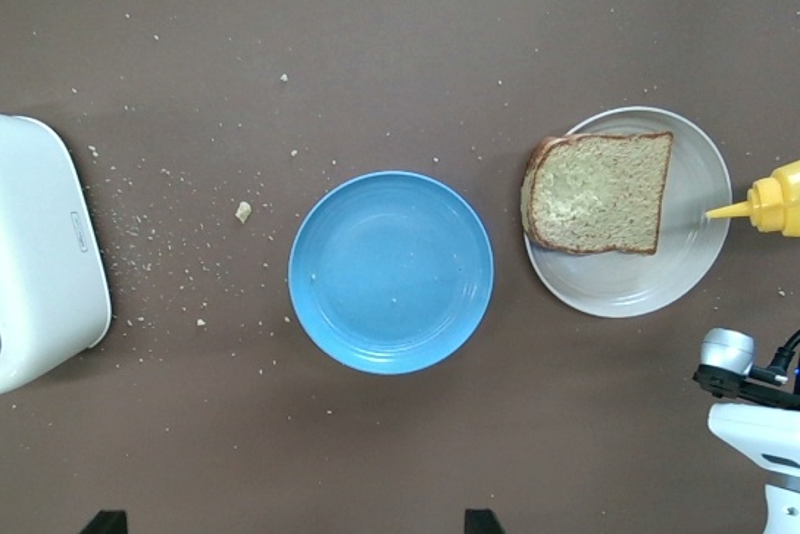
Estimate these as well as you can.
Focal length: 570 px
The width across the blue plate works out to 7.7 in.
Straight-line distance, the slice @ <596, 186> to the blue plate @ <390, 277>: 8.2 in.
